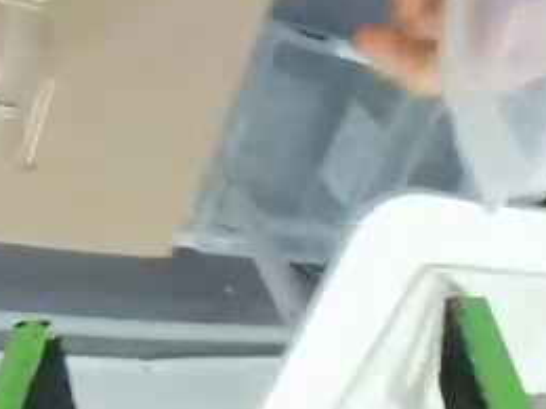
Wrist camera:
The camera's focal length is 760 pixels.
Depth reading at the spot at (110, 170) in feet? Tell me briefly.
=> About 1.9 feet from the camera.
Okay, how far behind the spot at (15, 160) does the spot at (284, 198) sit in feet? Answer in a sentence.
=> That's about 3.9 feet.
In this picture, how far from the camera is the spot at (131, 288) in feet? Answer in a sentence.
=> It's 6.1 feet away.
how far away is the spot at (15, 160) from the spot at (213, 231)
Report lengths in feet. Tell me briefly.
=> roughly 3.8 feet
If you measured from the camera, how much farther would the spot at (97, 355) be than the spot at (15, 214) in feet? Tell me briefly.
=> 4.3 feet, approximately.
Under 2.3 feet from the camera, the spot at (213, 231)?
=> No
